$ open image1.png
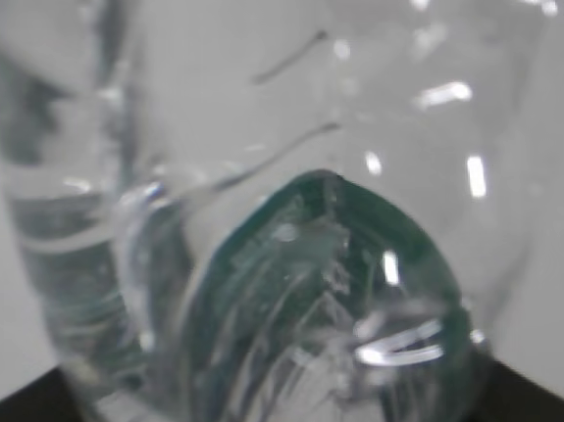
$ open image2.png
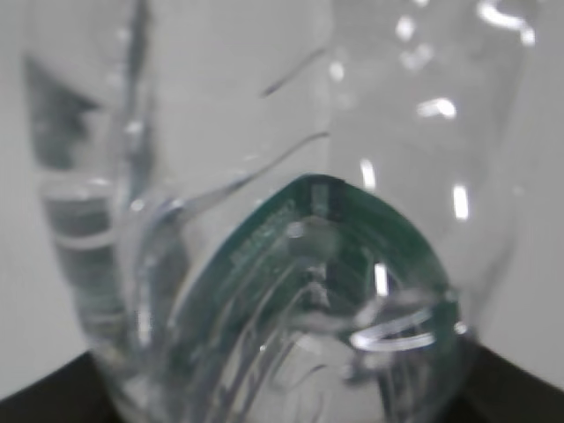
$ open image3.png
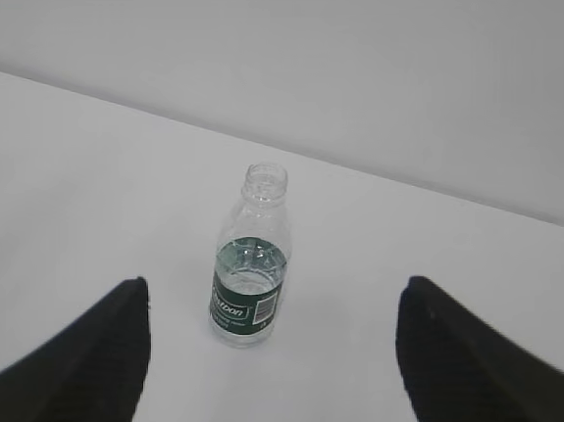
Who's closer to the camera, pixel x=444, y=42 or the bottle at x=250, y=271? bottle at x=250, y=271
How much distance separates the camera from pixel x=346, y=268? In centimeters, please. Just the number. 51.4
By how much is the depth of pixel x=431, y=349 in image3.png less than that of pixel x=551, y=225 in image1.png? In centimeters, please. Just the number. 18.0
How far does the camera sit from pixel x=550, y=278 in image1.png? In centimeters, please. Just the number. 27.7
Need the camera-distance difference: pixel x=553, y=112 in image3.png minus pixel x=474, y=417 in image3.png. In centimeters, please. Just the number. 46.5
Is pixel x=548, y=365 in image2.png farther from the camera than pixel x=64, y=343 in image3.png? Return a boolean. True
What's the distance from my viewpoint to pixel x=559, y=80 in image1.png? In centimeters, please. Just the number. 28.9
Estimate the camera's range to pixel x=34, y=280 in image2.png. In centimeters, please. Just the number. 37.2
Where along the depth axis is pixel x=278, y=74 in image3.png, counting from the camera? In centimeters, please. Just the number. 61.7
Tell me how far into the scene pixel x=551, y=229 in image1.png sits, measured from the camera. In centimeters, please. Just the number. 28.0
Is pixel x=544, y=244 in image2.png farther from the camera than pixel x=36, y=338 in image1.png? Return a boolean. False
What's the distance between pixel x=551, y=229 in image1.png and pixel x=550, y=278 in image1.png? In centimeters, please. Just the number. 2.8
